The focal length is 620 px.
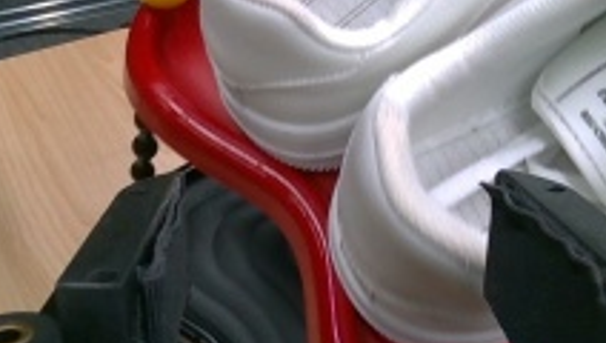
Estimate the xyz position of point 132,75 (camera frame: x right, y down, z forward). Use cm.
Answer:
(-7.6, -4.3, 27.4)

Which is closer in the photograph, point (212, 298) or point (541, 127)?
point (541, 127)

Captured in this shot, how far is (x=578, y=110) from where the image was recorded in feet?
0.631

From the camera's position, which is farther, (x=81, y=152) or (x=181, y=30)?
(x=81, y=152)

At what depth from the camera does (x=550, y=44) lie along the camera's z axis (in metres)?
0.189

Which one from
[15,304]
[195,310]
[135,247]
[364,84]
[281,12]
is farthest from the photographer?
[15,304]

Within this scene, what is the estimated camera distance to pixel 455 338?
0.639 feet

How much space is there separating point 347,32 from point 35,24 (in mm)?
1425

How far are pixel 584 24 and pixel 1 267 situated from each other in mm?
494

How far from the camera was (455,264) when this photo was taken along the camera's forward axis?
15.1 cm

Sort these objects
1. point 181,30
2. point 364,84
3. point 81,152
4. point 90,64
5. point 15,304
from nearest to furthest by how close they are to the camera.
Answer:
point 364,84 < point 181,30 < point 15,304 < point 81,152 < point 90,64

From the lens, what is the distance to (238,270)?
1.498ft

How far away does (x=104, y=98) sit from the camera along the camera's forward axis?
2.107 feet

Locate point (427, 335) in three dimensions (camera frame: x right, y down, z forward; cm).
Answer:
(3.9, 5.1, 19.5)

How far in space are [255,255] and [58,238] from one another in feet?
0.667

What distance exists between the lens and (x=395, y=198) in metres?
0.152

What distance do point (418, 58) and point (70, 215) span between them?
0.447m

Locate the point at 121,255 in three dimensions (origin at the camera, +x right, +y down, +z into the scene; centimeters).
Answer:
(-2.2, 1.0, 7.6)

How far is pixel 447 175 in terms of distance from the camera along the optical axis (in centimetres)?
21.0

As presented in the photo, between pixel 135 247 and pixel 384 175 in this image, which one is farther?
pixel 384 175

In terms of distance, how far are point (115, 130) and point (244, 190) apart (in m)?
0.400

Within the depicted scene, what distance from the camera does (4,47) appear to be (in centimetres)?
139.4

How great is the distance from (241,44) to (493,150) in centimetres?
9.1
